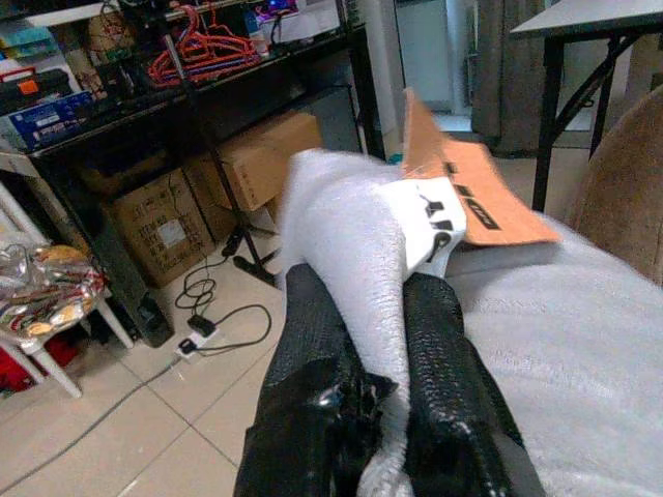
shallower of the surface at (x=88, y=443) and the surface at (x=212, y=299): surface at (x=88, y=443)
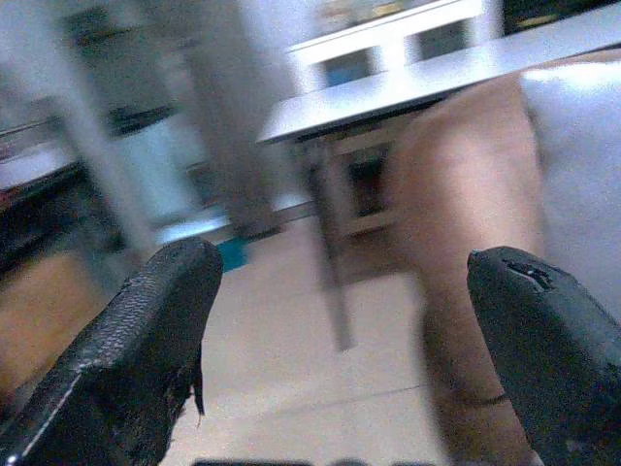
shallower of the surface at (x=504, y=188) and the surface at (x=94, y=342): surface at (x=94, y=342)
